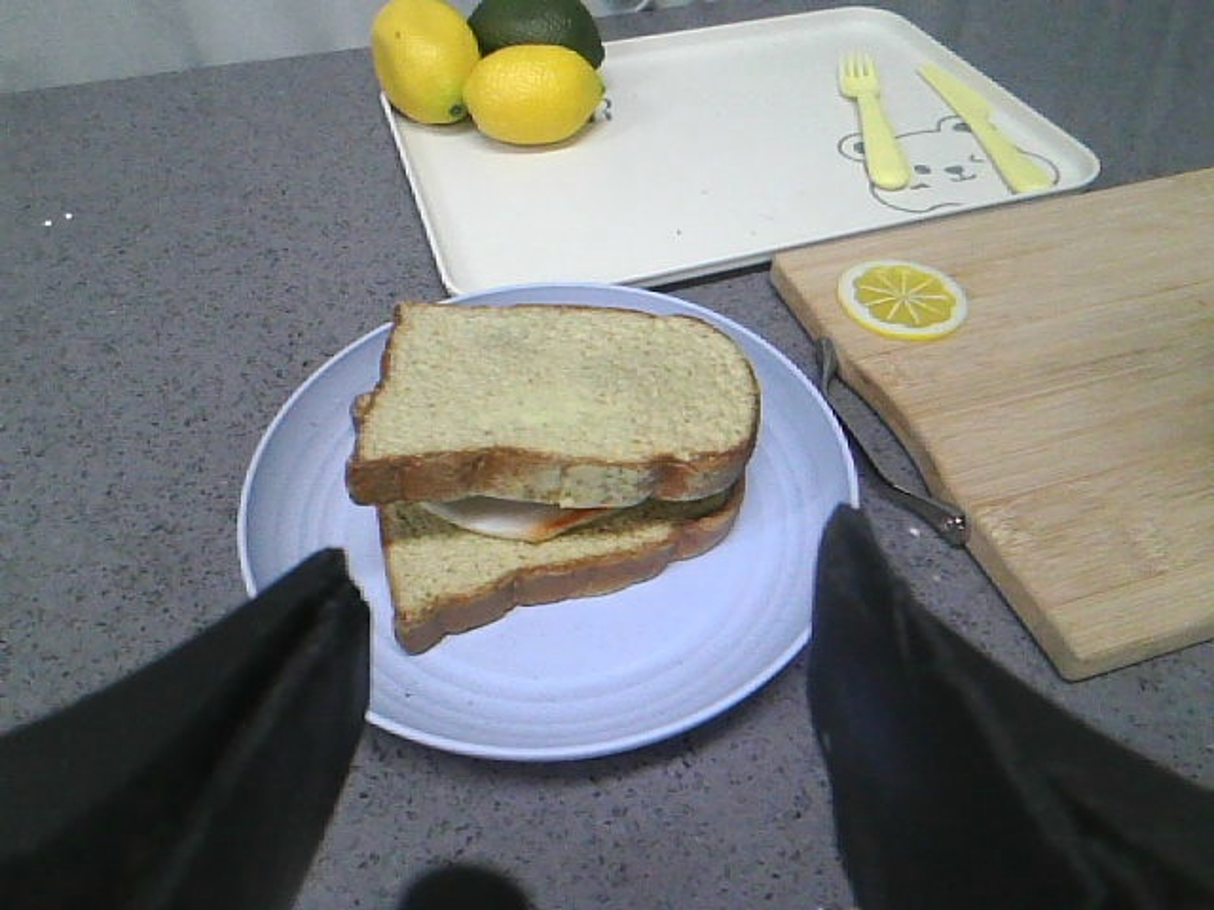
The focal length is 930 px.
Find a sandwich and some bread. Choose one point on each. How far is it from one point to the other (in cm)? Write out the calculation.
Sandwich: at (554, 450), depth ≈ 30.6 cm
Bread: at (458, 579), depth ≈ 32.0 cm
Offset across the image ≈ 5.6 cm
Depth offset = 32.0 − 30.6 = 1.4 cm
Distance = √(offset across the image² + depth offset²) = √(5.6² + 1.4²) = 5.8 cm
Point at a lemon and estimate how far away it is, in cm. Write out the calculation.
Position in the image: (423, 42)
Edge pixels: (372, 61), (477, 61)
Apparent size = 477 − 372 = 105 px
True size ≈ 6.7 cm
Depth = focal length × true size ÷ apparent size = 930 × 6.7 ÷ 105 = 59.3 cm
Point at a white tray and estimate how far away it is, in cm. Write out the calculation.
Position in the image: (717, 165)
Edge pixels: (420, 208), (999, 86)
Apparent size = √((999 − 420)² + (208 − 86)²) = 592 px
True size ≈ 37.5 cm
Depth = focal length × true size ÷ apparent size = 930 × 37.5 ÷ 592 = 58.9 cm
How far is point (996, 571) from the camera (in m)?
0.33
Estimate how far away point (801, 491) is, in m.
0.36
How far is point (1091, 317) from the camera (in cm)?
42.5
